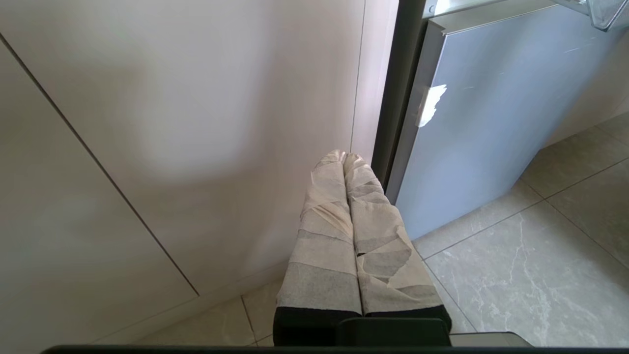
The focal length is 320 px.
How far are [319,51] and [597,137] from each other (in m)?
1.582

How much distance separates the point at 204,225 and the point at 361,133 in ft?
1.346

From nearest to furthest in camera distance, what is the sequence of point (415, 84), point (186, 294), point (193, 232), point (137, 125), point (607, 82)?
point (137, 125), point (415, 84), point (193, 232), point (186, 294), point (607, 82)

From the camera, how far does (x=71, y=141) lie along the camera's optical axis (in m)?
0.462

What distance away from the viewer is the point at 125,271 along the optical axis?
741mm

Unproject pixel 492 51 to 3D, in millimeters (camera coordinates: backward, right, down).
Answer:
(-598, 338, -235)

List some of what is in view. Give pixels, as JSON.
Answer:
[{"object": "fridge drawer", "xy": [606, 12]}]

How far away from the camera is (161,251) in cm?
73.7

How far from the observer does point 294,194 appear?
0.788m

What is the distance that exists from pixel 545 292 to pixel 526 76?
2.379 feet

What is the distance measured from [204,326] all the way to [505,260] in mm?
1001

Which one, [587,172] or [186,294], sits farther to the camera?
[587,172]

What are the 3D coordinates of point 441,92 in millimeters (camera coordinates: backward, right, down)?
(-615, 249, -163)

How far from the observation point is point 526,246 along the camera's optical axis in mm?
1132

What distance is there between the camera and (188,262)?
32.01 inches

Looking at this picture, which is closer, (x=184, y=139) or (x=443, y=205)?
(x=184, y=139)

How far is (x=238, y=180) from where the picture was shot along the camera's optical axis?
26.53 inches

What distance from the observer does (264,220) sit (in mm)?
813
